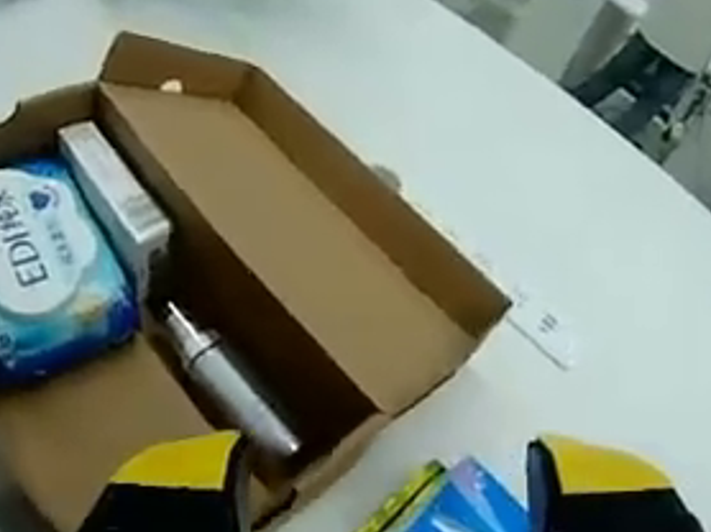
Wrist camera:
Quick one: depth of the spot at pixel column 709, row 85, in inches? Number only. 92.5
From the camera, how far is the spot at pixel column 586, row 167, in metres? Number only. 0.737
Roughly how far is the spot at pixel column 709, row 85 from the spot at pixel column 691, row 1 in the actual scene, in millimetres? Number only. 645
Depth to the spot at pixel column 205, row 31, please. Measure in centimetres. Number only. 60.5
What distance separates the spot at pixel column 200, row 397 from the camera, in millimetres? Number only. 316
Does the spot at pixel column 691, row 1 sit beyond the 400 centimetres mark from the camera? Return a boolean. false
